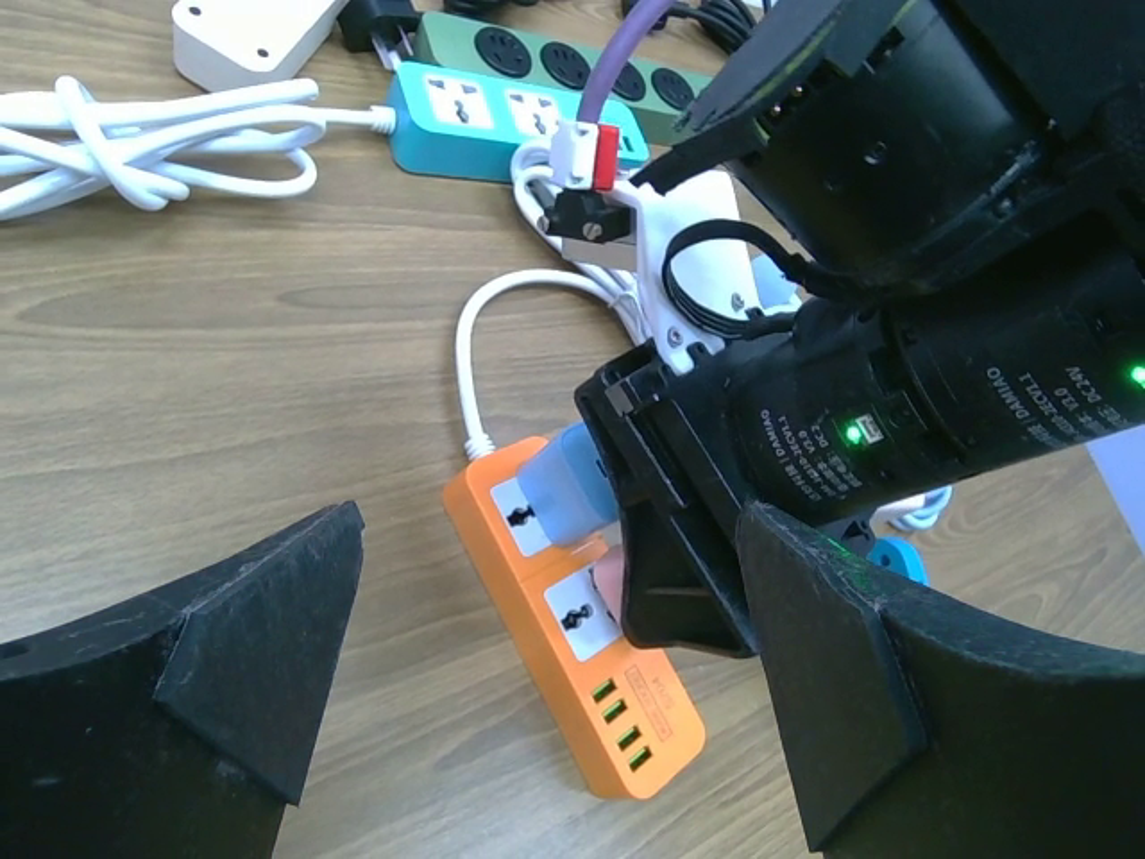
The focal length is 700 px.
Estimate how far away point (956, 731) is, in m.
0.067
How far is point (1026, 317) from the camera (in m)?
0.142
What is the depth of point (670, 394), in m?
0.198
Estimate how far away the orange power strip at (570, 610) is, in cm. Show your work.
Real span ≈ 15.5 cm
Edges: (490, 455), (661, 785)
Span in pixels = sqrt((661 - 490)^2 + (785 - 455)^2) = 372 px
Distance = focal length * real span / span in pixels = 700 * 15.5 / 372 = 29.2 cm
